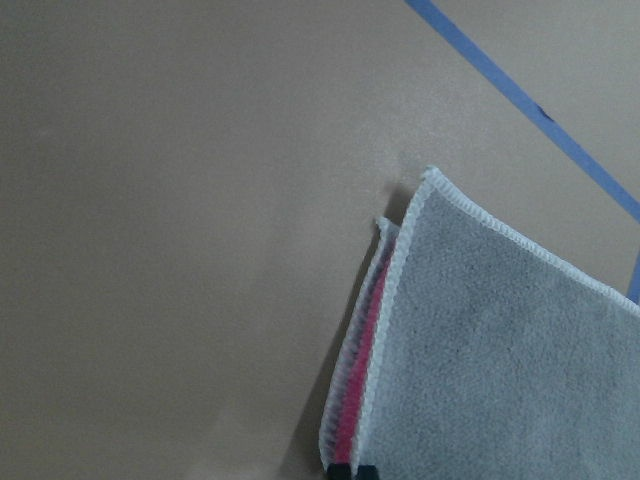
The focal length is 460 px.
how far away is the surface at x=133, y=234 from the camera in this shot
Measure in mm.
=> Maybe 147 millimetres.
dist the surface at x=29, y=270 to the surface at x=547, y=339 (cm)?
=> Looks like 20.4 centimetres.
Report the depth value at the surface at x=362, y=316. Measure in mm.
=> It's 176 millimetres away.
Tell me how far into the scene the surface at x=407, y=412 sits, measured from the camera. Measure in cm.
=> Maybe 17.6 centimetres.
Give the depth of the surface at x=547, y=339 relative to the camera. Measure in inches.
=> Around 8.2 inches.
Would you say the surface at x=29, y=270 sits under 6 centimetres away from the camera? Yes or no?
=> no
